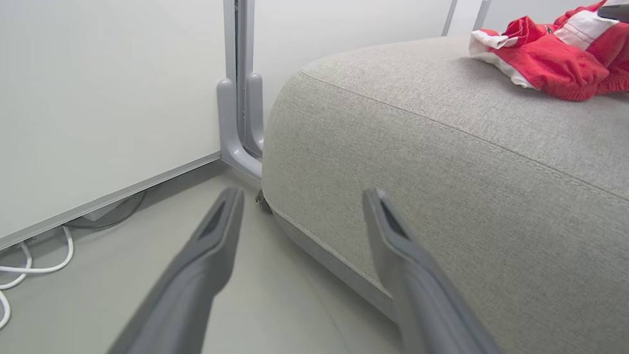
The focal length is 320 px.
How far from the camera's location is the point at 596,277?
0.23 m

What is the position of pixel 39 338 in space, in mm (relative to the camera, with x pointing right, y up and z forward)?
(-374, -220, 405)

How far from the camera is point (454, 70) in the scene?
1.203ft

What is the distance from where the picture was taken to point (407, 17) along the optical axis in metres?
1.04

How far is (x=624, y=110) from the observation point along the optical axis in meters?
0.30

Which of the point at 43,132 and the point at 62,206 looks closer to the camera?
the point at 43,132

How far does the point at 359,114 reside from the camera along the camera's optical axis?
34.8 centimetres

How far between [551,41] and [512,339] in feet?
0.97

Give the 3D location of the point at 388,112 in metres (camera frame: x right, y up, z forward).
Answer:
(0.079, 0.068, 0.331)

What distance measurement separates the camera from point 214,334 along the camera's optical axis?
0.44 meters

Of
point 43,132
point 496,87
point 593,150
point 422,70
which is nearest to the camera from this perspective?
point 593,150

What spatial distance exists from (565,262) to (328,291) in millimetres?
351

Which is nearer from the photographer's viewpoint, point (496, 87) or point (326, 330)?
point (496, 87)

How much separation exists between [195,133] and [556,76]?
0.58 m

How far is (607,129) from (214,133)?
0.62 m

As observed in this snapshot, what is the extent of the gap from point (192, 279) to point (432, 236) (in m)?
0.28

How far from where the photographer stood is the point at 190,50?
1.785ft

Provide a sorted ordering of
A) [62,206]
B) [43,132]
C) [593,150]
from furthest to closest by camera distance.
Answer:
[62,206] > [43,132] > [593,150]

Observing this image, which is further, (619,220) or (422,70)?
(422,70)

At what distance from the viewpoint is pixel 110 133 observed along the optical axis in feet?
1.64

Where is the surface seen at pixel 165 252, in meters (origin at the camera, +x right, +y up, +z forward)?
(-0.264, -0.134, 0.550)

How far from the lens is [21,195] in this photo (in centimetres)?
43.6

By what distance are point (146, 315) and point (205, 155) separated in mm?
647
